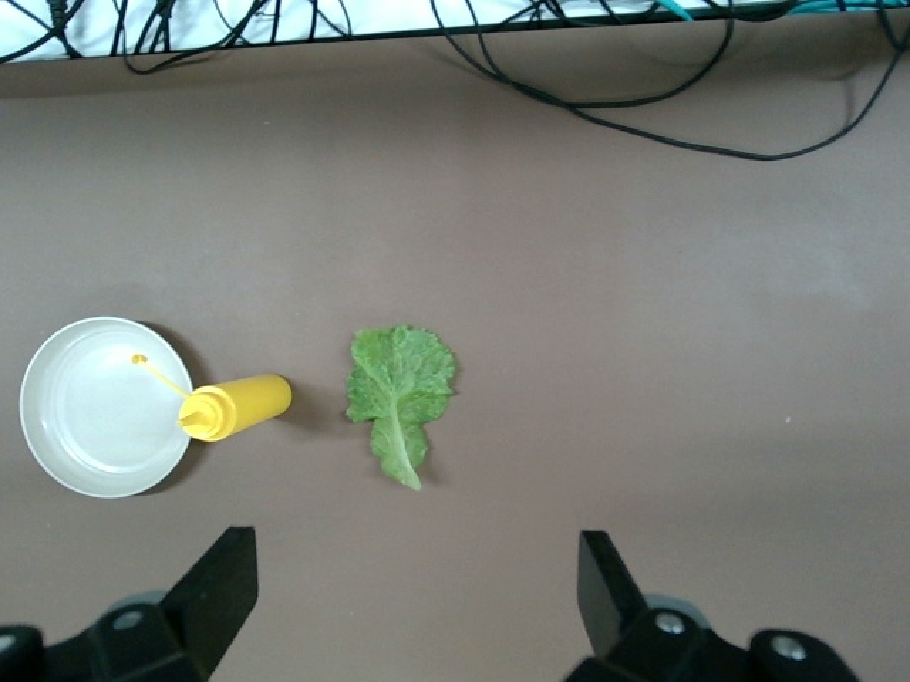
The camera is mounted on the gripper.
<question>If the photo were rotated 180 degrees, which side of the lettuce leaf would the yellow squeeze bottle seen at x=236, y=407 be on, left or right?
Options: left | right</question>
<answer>right</answer>
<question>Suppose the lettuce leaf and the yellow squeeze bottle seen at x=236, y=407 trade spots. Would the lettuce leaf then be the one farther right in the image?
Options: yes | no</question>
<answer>no</answer>
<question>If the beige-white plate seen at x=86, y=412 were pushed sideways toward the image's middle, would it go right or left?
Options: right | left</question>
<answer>right</answer>
